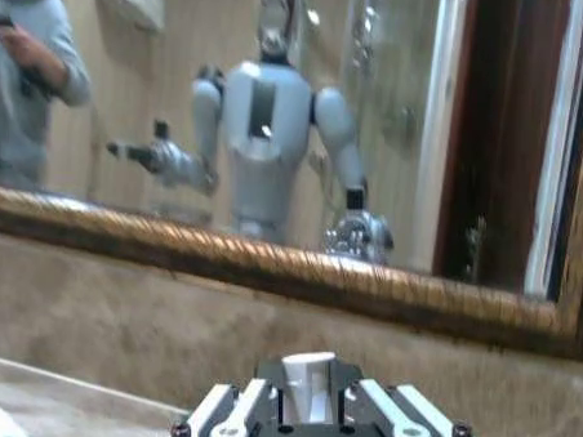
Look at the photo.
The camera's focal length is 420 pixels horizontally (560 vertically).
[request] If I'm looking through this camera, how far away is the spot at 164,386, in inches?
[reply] 19.0 in, roughly.
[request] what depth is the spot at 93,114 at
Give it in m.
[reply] Close to 1.858 m.
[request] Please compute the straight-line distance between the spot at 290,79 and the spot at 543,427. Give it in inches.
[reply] Roughly 32.1 in in a straight line.
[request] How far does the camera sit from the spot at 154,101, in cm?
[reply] Around 219.0 cm.
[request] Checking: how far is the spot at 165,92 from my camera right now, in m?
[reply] 2.174 m, roughly.
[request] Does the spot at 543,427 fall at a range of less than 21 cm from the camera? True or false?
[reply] False
